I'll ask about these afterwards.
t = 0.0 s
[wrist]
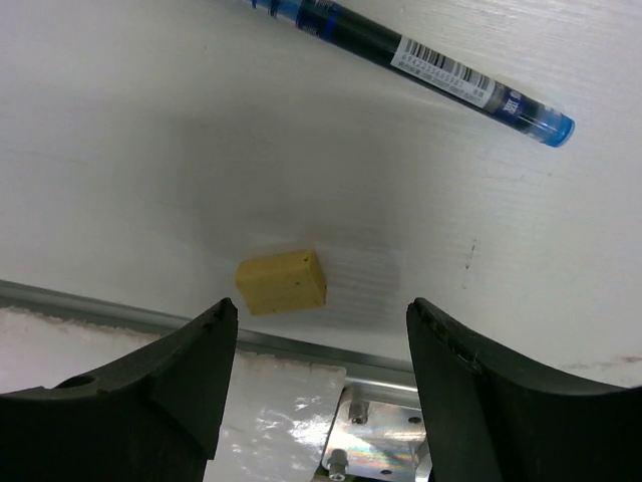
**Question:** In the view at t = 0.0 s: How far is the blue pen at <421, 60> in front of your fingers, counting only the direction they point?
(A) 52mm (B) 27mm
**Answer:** (B) 27mm

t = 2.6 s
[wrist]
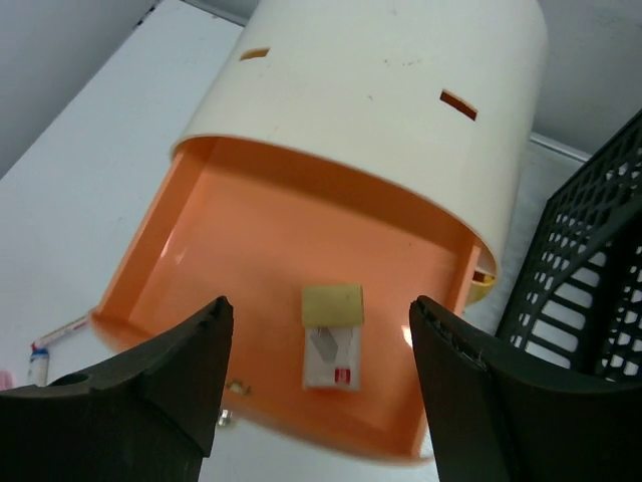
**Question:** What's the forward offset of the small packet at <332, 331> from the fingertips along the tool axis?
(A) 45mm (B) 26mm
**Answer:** (B) 26mm

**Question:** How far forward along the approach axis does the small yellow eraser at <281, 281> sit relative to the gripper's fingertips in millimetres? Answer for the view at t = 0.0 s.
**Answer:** 12mm

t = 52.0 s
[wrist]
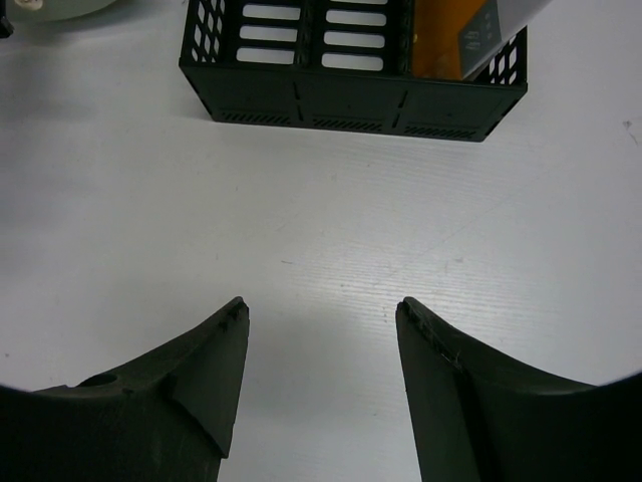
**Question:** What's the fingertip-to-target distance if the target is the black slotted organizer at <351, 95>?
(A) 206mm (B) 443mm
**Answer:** (A) 206mm

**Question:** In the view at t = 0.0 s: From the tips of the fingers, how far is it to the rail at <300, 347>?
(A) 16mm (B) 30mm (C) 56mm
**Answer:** (C) 56mm

